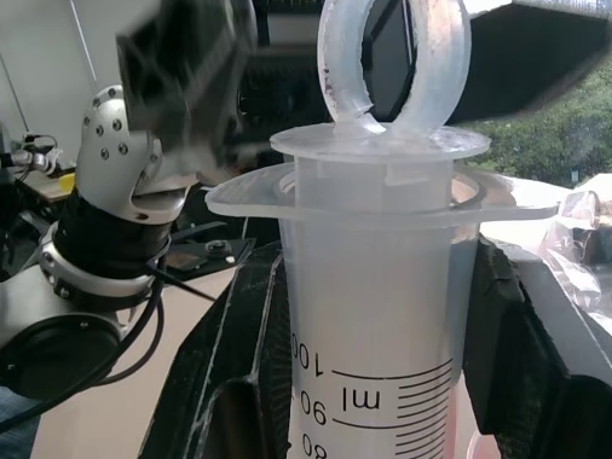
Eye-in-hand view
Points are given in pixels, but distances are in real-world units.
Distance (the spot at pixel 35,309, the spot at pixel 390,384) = 0.243 m
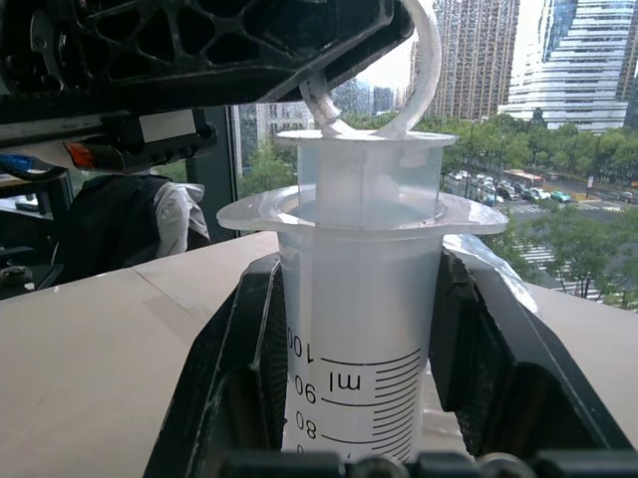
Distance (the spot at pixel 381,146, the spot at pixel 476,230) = 0.025 m
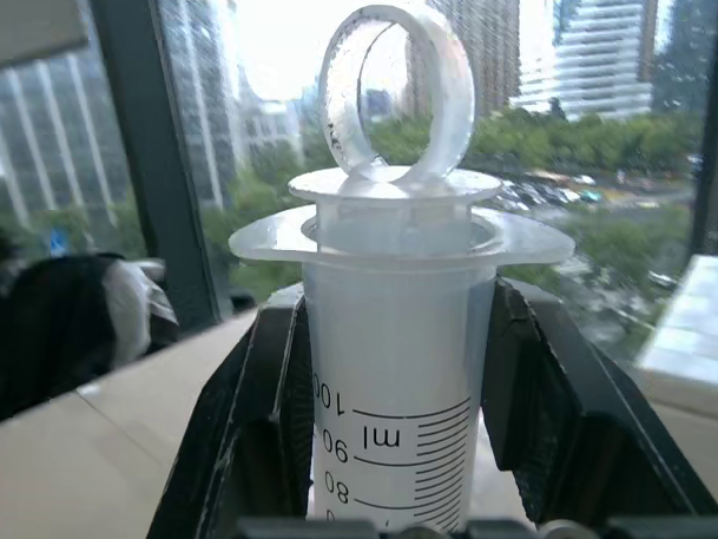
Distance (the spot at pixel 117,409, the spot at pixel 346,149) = 0.518 m
